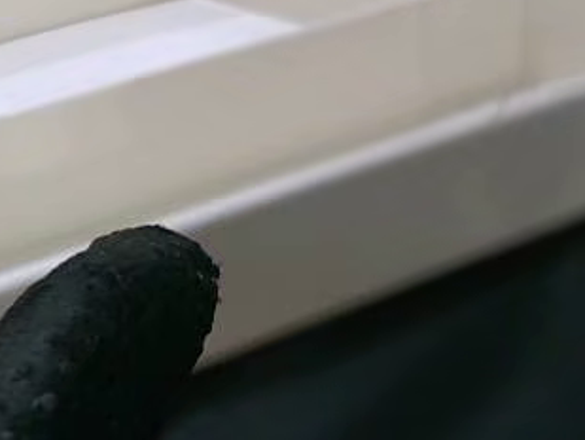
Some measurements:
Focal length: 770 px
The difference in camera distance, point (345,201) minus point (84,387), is 5.6 cm.
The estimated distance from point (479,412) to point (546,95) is 5.5 cm.
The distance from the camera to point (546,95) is 13.1 cm.
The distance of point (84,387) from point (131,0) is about 20.4 cm.
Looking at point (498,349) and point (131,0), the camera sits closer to point (498,349).
